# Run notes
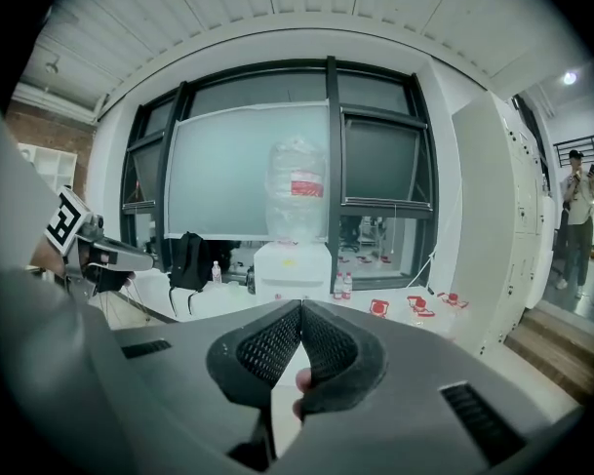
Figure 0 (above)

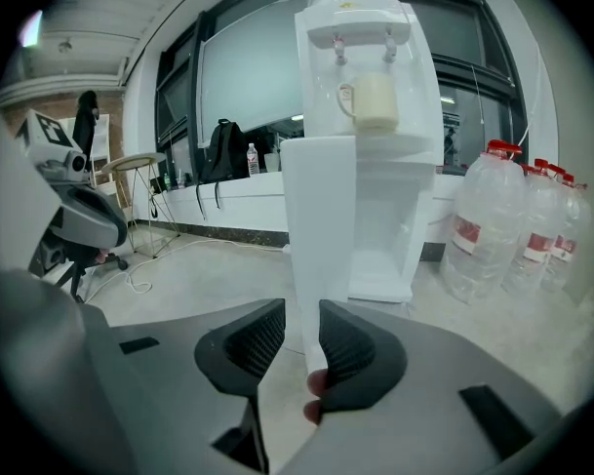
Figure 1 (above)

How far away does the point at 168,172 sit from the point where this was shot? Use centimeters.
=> 148.5 centimeters
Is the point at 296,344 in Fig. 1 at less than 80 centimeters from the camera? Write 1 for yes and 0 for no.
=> 1
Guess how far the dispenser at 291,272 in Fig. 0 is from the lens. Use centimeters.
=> 56.0 centimeters
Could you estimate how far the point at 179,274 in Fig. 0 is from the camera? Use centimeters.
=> 107.2 centimeters
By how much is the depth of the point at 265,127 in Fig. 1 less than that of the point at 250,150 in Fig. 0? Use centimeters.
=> 17.3 centimeters
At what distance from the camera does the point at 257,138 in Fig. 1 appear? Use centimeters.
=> 100.6 centimeters
